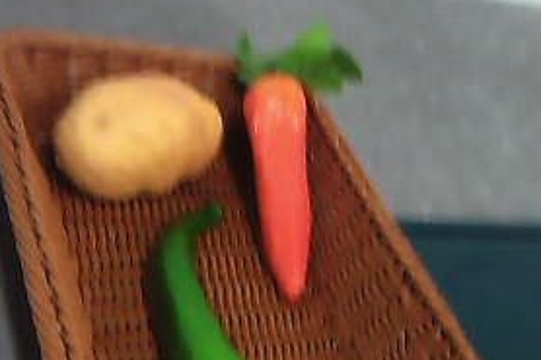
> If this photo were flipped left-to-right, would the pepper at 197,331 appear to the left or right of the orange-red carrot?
right
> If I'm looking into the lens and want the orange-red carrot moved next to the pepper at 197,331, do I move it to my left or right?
right
